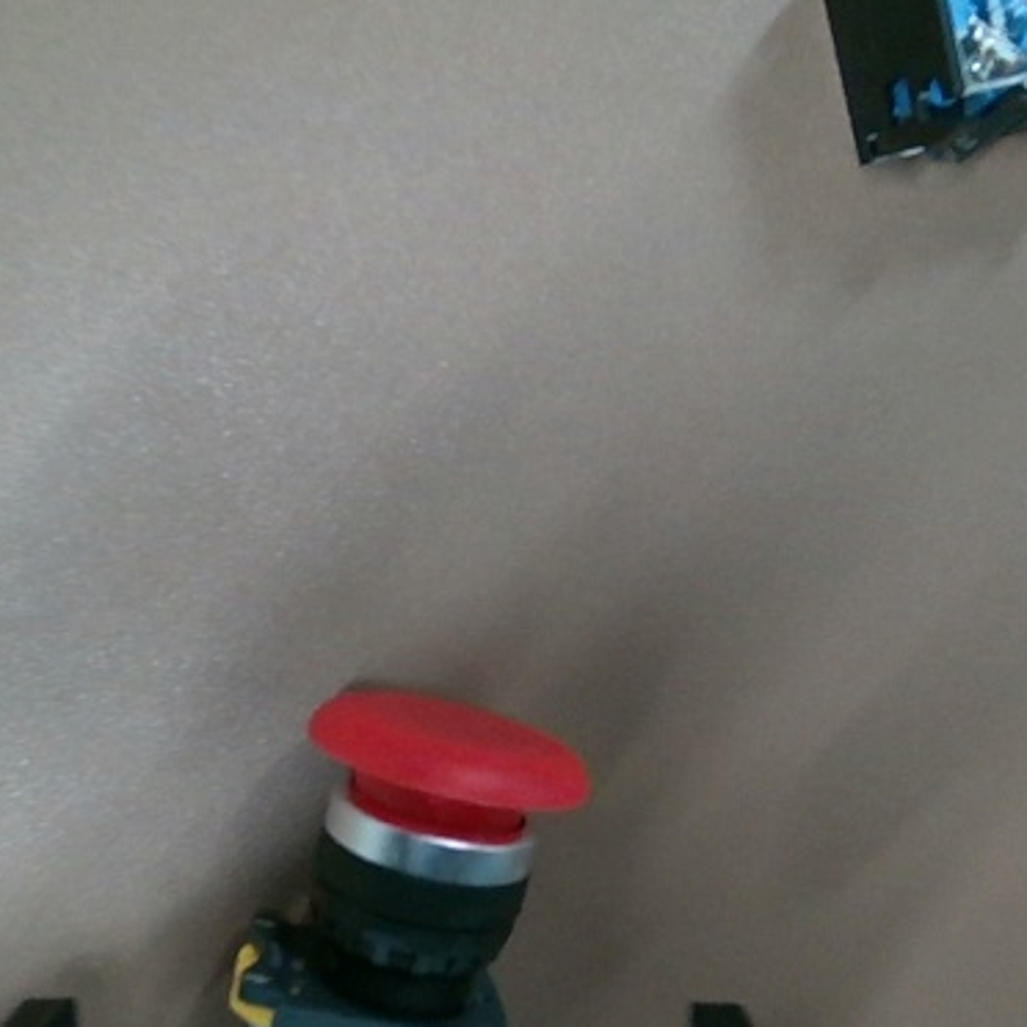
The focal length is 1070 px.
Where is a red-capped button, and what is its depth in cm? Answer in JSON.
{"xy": [440, 766], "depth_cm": 13.2}
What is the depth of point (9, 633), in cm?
15.3
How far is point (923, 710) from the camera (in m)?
0.174
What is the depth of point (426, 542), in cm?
16.1
